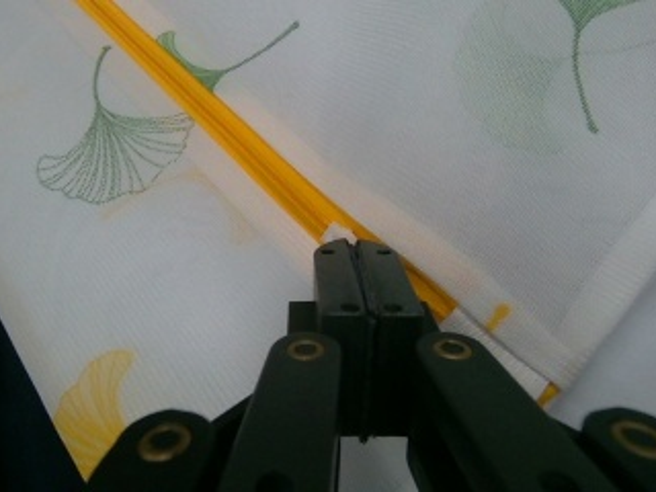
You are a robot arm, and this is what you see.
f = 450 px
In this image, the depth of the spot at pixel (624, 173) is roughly 11.8 cm.
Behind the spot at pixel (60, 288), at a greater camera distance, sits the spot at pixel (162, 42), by 2.7 cm.
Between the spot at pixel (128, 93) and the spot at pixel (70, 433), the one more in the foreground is the spot at pixel (70, 433).
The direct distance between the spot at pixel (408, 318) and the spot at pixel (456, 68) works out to 9.5 cm.
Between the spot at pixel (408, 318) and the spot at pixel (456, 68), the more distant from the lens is the spot at pixel (456, 68).
